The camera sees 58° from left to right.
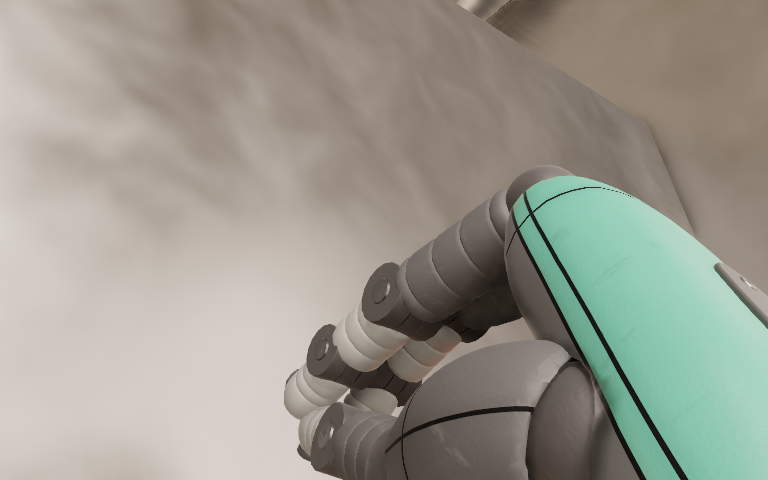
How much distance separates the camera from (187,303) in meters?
0.250

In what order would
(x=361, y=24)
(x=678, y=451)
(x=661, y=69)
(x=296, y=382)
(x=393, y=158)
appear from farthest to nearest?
(x=661, y=69) > (x=361, y=24) > (x=393, y=158) > (x=296, y=382) > (x=678, y=451)

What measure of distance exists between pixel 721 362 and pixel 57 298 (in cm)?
19.7

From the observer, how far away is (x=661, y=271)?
10.1 centimetres

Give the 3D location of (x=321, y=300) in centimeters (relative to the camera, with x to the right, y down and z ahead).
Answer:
(-2.7, 2.6, 29.6)

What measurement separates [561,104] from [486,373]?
0.532 metres

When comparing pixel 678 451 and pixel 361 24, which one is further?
pixel 361 24

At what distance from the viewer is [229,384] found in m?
0.246

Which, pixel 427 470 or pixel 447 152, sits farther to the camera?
pixel 447 152

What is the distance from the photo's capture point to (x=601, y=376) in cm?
9.2

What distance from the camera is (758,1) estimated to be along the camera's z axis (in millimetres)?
687

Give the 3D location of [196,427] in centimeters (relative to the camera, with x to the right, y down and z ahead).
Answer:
(-6.3, 6.3, 23.0)

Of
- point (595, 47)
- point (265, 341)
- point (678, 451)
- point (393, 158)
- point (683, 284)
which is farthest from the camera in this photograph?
point (595, 47)

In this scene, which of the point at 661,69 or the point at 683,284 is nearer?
the point at 683,284

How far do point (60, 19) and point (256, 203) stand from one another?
0.341 feet

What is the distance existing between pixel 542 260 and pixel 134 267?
170 millimetres

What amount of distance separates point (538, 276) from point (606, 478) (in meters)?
0.039

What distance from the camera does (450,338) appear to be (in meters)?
0.185

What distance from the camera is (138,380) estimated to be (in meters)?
0.224

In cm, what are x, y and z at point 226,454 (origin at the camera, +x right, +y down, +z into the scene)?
(-5.3, 7.3, 23.3)

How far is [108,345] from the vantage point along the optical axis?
0.729 feet

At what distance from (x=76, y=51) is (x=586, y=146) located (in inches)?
17.34

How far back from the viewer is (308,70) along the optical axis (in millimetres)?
365
